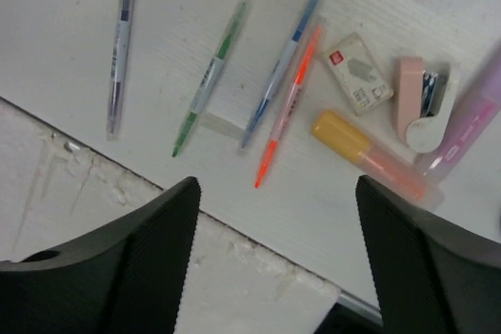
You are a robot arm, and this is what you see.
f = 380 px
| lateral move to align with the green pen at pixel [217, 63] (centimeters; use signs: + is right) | -4.7 |
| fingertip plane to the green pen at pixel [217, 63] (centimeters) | 14.2 |
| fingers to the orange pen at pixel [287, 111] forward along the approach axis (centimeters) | 11.4 |
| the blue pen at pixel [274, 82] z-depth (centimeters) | 28.3 |
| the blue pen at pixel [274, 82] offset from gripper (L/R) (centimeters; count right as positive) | -0.3 |
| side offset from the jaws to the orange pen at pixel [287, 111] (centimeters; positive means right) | 0.6 |
